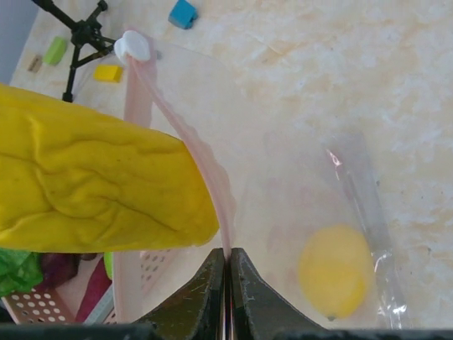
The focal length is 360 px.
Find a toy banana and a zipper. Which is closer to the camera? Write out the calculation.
Toy banana: pixel (41, 168), depth ≈ 9.9 cm
Zipper: pixel (136, 47), depth ≈ 16.6 cm
Depths: 9.9 < 16.6
Answer: toy banana
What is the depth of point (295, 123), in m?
0.440
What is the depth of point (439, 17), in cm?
39.7
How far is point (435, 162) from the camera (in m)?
0.366
